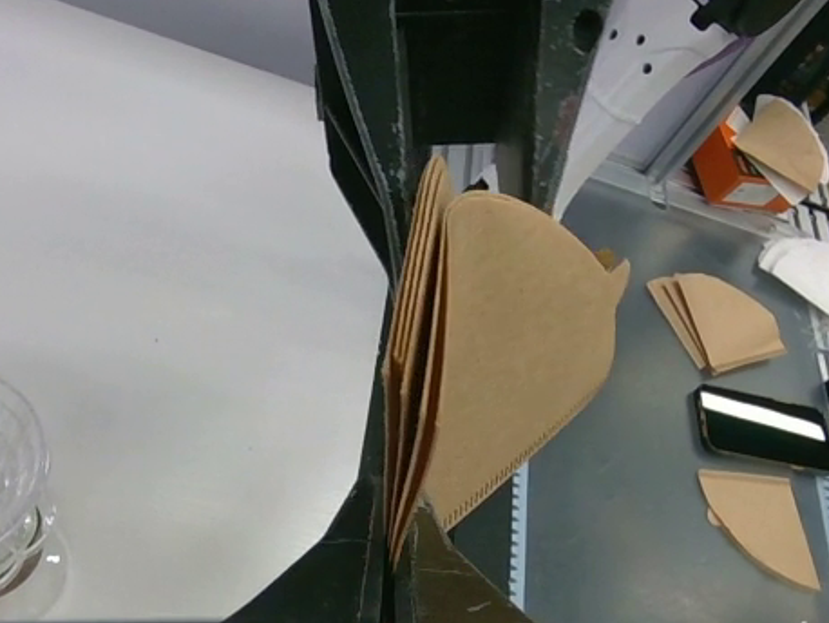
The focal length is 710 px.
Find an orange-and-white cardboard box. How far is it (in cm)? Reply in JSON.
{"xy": [762, 165], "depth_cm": 88.0}
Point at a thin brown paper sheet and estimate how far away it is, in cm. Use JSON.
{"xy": [755, 506], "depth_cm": 71.3}
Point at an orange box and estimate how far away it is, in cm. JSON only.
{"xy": [730, 180], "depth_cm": 88.6}
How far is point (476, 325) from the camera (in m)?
0.15
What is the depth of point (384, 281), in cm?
71.4
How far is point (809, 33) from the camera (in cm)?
91.0
